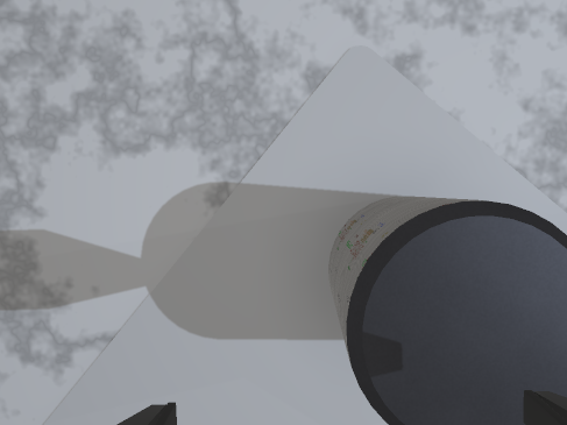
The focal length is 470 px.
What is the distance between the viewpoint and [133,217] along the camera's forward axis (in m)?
0.243

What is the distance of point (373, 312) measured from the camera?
0.128 meters

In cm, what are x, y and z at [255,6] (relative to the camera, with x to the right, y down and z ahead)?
(-1.4, -10.3, 23.5)

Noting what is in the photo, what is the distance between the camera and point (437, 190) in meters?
0.234

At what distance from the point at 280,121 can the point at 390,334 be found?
13.8cm

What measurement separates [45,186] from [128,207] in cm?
4.3

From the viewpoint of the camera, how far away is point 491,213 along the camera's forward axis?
0.126 m

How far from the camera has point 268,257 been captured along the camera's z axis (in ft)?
0.787

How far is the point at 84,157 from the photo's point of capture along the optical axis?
0.796 feet

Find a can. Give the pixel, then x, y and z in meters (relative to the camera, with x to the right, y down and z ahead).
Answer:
(463,318), at (0.050, 0.029, 0.127)

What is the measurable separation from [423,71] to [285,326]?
0.147m

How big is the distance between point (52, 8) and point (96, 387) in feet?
0.633

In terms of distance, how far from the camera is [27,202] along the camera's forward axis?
245 millimetres

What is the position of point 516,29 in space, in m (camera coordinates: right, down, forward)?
(0.116, -0.091, 0.230)

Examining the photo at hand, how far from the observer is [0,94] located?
0.243 meters
